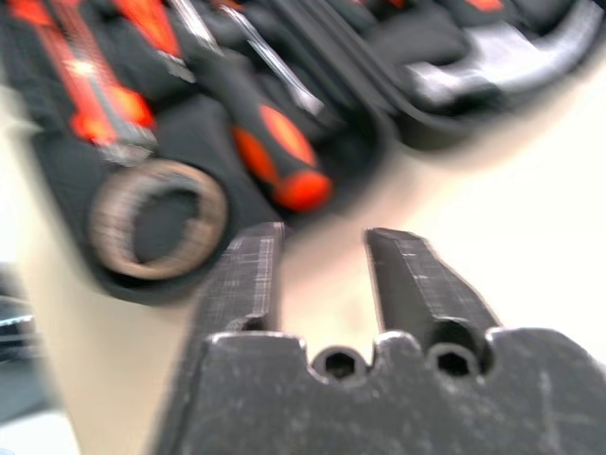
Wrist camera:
distance camera to the spot at pixel (205, 314):
69 millimeters
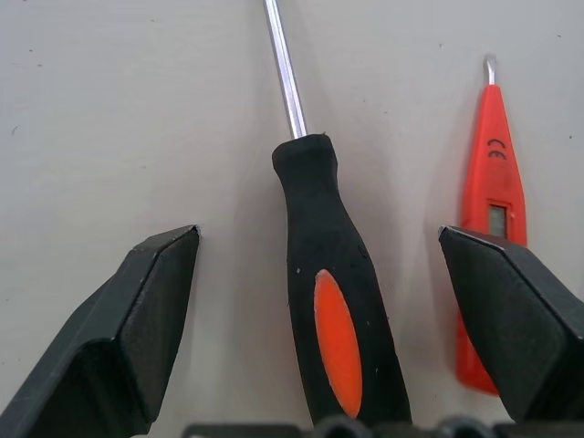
distance camera to the spot at pixel (390, 115):
120 millimeters
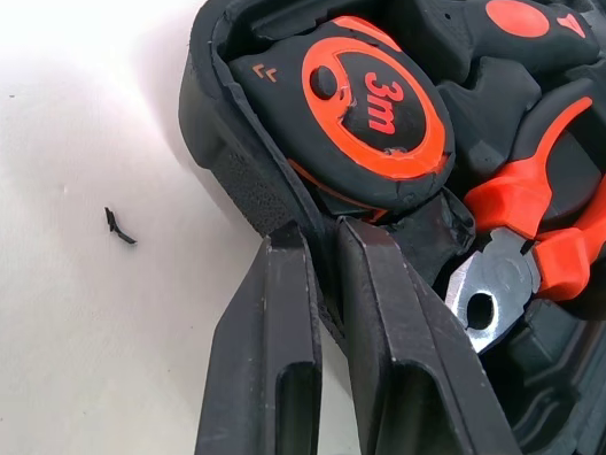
distance camera to the spot at pixel (441, 290):
119 millimeters
